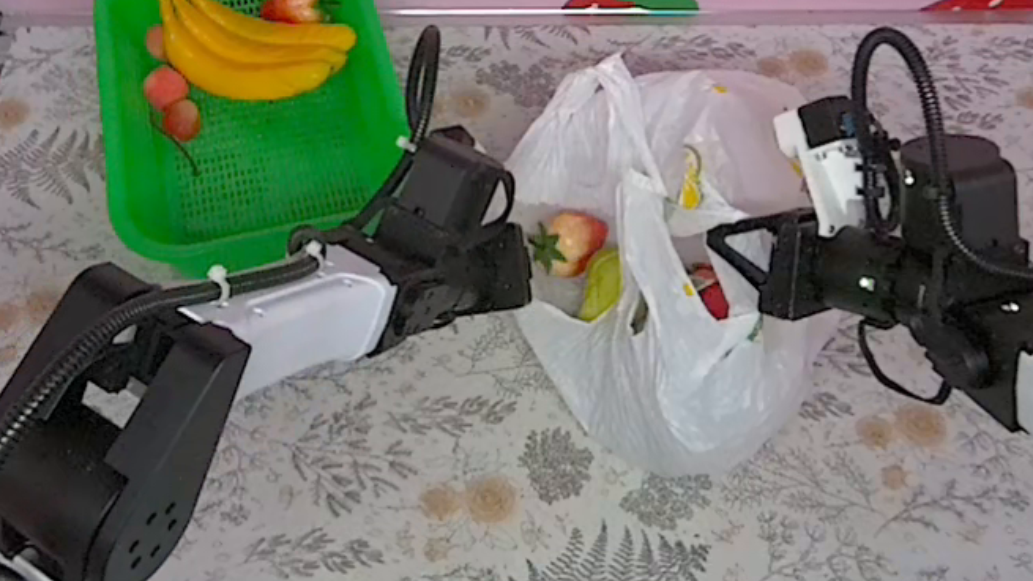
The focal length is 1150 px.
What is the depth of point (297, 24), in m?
1.187
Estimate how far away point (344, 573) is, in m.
0.870
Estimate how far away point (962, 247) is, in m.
0.670
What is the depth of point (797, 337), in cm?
86.5
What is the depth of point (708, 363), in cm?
82.9
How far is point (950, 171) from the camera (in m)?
0.671
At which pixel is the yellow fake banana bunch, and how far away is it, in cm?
(223, 48), 116.7 cm
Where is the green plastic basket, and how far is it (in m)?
(246, 103), 1.146 m
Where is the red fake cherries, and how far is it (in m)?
(174, 116), 1.121 m
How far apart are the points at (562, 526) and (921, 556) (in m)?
0.274
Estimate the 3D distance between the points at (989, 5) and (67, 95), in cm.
100.1
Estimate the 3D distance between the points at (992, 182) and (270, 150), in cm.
67.5
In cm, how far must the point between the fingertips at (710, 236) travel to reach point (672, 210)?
4.3
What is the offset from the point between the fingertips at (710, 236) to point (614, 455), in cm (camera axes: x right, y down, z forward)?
-6.5, 18.0, 5.7
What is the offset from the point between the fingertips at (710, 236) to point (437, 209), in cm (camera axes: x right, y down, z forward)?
-20.2, -2.6, -8.4
